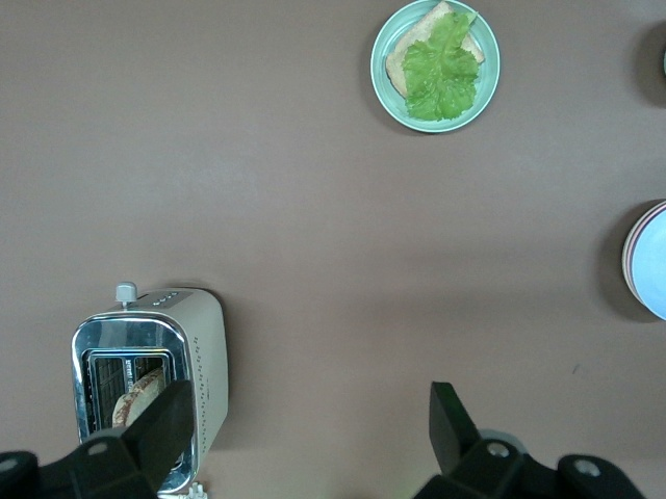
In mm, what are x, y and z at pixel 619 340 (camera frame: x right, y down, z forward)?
(495, 151, 698)

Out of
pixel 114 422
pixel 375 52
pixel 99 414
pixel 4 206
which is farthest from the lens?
pixel 4 206

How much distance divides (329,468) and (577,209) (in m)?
0.62

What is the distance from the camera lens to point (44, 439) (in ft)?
2.35

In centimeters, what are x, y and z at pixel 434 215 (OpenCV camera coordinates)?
(16.2, -6.3, 66.7)

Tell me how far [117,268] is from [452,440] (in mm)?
692

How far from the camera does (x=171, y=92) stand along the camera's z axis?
2.108 feet

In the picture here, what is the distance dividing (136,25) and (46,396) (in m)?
0.65

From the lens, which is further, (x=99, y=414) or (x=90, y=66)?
(x=90, y=66)

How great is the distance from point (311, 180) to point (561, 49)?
44.8 cm

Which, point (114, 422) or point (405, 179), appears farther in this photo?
point (405, 179)

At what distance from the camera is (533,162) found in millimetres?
658

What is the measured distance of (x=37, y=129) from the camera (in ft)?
2.13

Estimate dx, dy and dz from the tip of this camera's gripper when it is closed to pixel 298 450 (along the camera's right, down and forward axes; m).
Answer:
(-0.058, 0.292, 0.558)

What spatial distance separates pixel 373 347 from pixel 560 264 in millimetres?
348

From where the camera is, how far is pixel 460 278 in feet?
2.23

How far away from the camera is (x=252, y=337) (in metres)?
0.69

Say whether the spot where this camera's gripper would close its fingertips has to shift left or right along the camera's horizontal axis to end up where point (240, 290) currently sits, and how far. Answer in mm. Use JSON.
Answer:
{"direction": "left", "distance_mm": 151}

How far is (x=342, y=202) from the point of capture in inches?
26.17

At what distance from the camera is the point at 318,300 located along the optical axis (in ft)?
2.25

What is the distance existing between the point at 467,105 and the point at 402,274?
0.29m

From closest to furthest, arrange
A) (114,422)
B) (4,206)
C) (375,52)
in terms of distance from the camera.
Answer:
(114,422) < (375,52) < (4,206)

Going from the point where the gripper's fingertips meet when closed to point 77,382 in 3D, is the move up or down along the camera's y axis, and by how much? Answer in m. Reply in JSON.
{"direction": "down", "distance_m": 0.105}

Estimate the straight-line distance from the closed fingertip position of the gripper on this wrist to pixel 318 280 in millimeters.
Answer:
518

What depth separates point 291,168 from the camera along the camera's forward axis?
2.160 ft

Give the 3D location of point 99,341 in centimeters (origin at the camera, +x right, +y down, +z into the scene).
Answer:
(-30.5, 11.3, 51.6)

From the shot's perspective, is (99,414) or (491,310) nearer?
(99,414)
